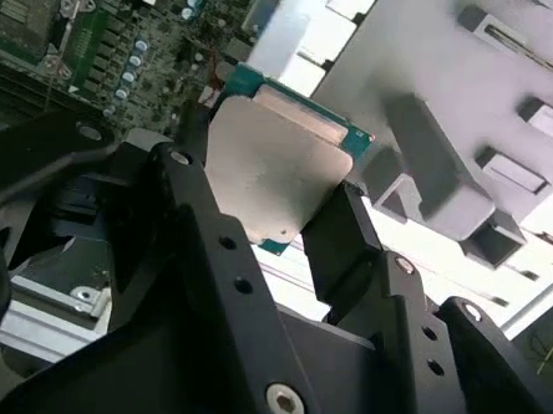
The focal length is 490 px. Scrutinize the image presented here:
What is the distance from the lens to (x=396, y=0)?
13.53 inches

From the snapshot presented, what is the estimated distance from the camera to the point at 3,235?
0.080 metres

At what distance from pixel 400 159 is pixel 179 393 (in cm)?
35.2

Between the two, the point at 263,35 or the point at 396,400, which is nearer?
the point at 396,400

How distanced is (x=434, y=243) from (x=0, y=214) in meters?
0.435

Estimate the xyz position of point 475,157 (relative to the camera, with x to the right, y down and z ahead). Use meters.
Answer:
(0.160, -0.041, 0.410)

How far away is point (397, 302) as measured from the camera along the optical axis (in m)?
0.102

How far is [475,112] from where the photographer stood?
389 mm

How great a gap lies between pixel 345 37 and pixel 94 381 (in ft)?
1.121

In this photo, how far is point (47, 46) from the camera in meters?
0.341

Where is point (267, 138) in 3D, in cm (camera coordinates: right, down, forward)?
(-0.3, -1.9, 13.7)

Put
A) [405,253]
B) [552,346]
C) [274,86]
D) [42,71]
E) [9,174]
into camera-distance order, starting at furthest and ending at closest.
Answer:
1. [552,346]
2. [405,253]
3. [42,71]
4. [274,86]
5. [9,174]

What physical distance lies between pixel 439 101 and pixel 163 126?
213 mm

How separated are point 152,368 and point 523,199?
43.0 cm

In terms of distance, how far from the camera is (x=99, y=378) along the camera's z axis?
61 mm

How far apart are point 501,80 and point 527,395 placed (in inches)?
12.96

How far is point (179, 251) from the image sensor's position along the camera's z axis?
85 millimetres

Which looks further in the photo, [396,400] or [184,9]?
[184,9]

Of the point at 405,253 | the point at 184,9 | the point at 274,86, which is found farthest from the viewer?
the point at 405,253

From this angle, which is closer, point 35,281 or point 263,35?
point 263,35

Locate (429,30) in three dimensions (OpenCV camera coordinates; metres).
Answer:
(0.108, -0.126, 0.355)

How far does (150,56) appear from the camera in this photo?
1.150 ft

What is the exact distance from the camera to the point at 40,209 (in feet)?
0.312
